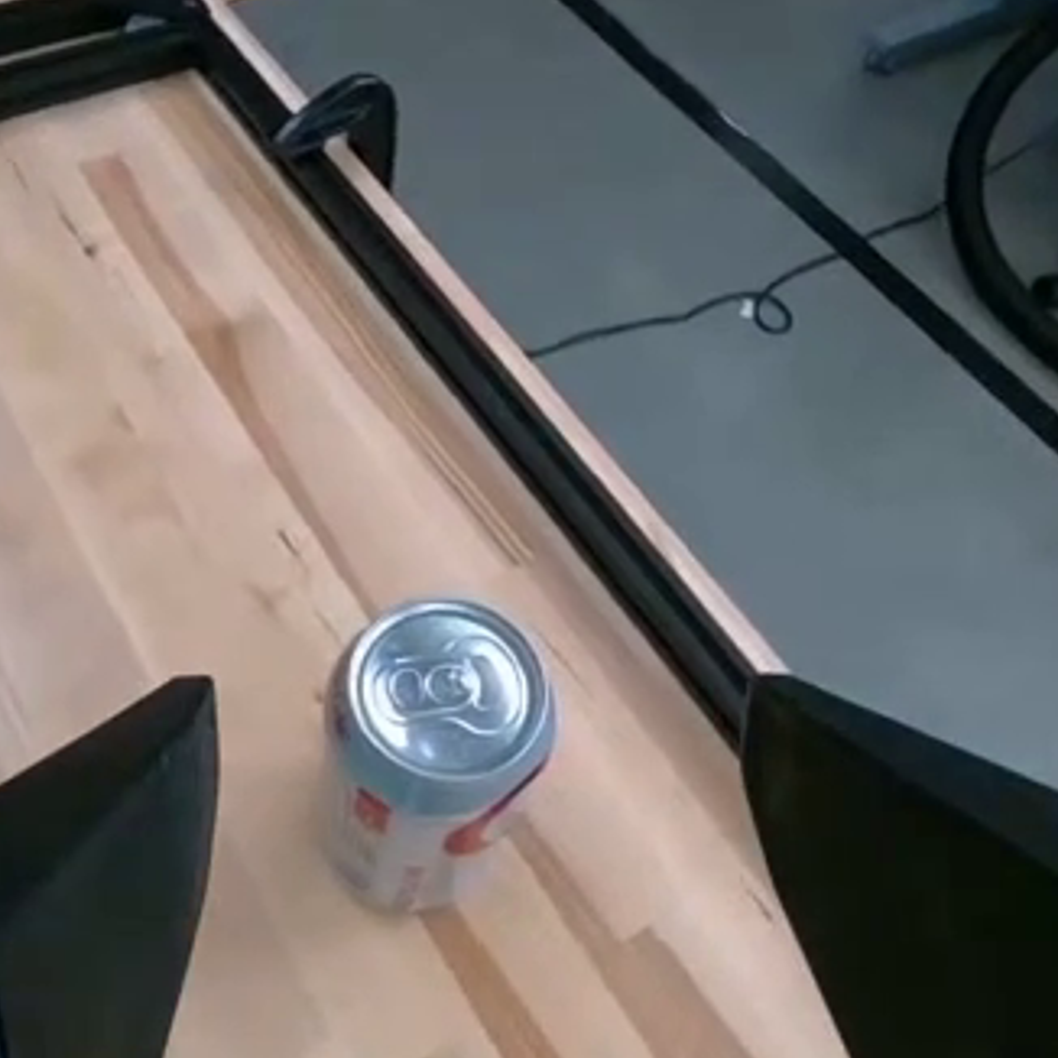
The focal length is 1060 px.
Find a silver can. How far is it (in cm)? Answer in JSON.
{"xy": [436, 699], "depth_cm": 28.2}
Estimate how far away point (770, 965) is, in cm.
37.1
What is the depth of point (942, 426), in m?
1.668
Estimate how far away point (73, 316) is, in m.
0.507
